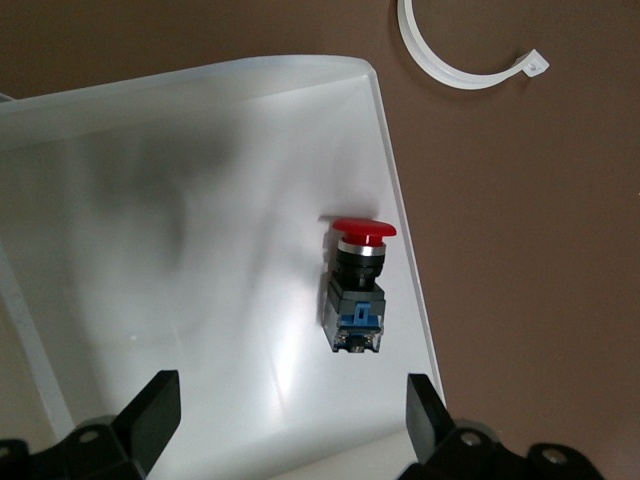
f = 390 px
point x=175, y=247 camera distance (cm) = 24.4
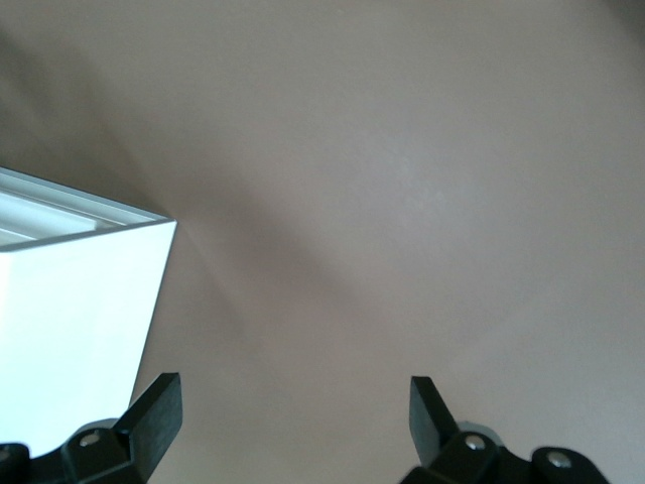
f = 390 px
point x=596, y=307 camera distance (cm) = 50.6
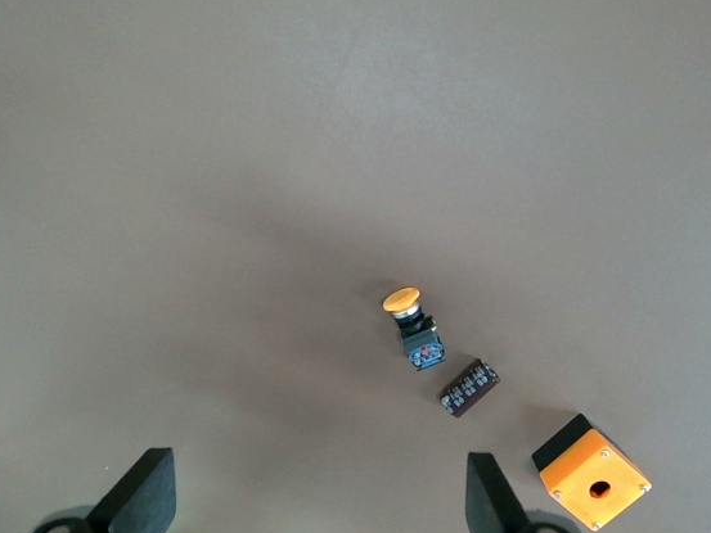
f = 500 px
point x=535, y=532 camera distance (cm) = 10.4
